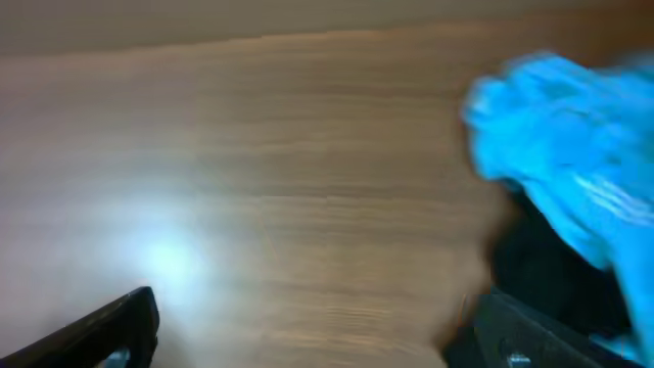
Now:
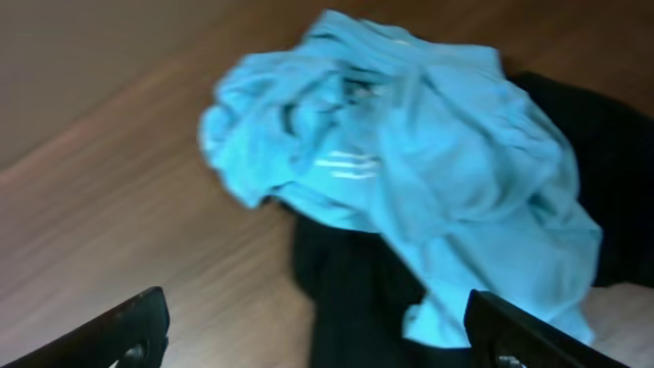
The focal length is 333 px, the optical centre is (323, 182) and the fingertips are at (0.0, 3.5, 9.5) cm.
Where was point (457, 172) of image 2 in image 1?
out of view
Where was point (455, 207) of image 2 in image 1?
out of view
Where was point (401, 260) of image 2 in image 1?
[624, 300]
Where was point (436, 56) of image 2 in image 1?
out of view
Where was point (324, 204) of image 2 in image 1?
[563, 215]
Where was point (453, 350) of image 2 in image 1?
out of view
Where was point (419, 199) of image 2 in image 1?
out of view
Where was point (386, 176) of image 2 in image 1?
out of view
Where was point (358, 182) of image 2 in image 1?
[620, 220]
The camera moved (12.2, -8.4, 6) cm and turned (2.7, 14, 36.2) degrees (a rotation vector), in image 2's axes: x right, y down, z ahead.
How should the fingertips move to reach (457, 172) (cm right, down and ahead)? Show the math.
In image 1: out of view, so can't triangulate
Depth ≈ 22.4 cm
Right of the camera = (x − centre x) × depth / focal length = (457 − 323) × 22.4 / 333 = 9.0 cm
Down from the camera = (y − centre y) × depth / focal length = (172 − 182) × 22.4 / 333 = -0.7 cm
From the fingertips = (right, down, depth) − fingertips = (9.0, -0.7, 22.4) − (0.0, 3.5, 9.5) = (9.0, -4.2, 12.9) cm
Between the fingers? no
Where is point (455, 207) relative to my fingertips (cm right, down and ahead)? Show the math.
In image 1: out of view, so can't triangulate
Depth ≈ 21.3 cm
Right of the camera = (x − centre x) × depth / focal length = (455 − 323) × 21.3 / 333 = 8.4 cm
Down from the camera = (y − centre y) × depth / focal length = (207 − 182) × 21.3 / 333 = 1.6 cm
From the fingertips = (right, down, depth) − fingertips = (8.4, 1.6, 21.3) − (0.0, 3.5, 9.5) = (8.4, -1.9, 11.8) cm
Between the fingers? no
